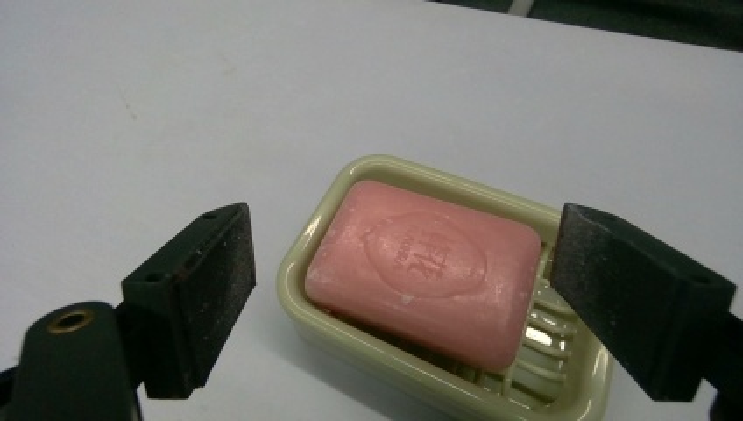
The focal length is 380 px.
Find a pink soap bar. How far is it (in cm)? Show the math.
Pixel: (421, 269)
Edge pixels: (323, 242), (528, 304)
Span in the image = √((528 - 323)² + (304 - 242)²) = 214 px
Actual span ≈ 7.4 cm
Depth = focal length · actual span / span in the image = 380 · 7.4 / 214 = 13.1 cm
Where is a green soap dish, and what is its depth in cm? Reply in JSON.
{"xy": [551, 386], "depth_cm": 13.1}
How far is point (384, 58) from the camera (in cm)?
26.5
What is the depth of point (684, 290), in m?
0.06
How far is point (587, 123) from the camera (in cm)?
22.1
